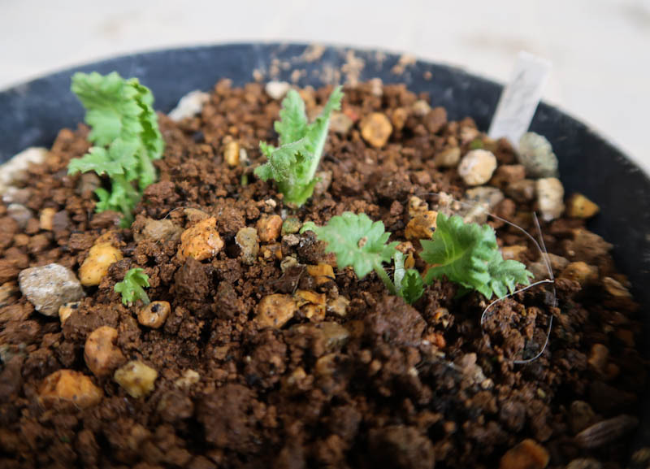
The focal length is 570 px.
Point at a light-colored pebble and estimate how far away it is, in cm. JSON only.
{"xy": [49, 287], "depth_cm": 12.2}
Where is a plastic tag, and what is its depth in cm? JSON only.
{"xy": [520, 97], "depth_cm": 14.7}
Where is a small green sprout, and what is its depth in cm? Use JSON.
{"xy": [118, 138], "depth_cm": 13.7}
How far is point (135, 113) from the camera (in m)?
0.137
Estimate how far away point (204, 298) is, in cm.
11.7
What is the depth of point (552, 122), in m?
0.144
